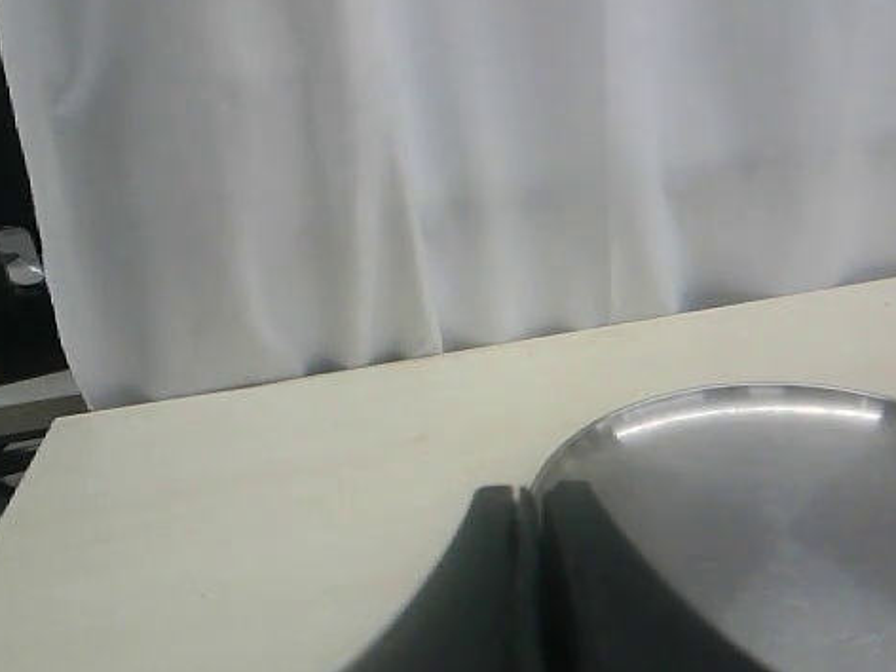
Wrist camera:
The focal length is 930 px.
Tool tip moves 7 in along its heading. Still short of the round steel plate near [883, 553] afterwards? yep
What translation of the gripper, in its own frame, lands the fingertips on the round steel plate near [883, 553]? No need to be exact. right by 16 cm, then down by 17 cm, then forward by 27 cm
